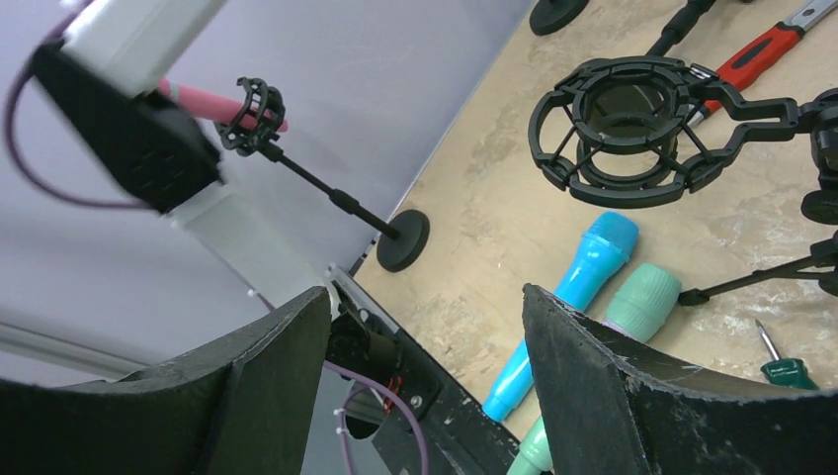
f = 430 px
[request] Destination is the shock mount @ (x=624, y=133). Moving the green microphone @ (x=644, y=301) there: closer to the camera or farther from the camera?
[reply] Closer.
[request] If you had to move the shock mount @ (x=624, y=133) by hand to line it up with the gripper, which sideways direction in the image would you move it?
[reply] Left.
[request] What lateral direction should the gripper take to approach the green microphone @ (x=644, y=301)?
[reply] Right.
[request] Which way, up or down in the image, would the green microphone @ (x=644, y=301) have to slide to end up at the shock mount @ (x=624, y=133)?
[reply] Up.
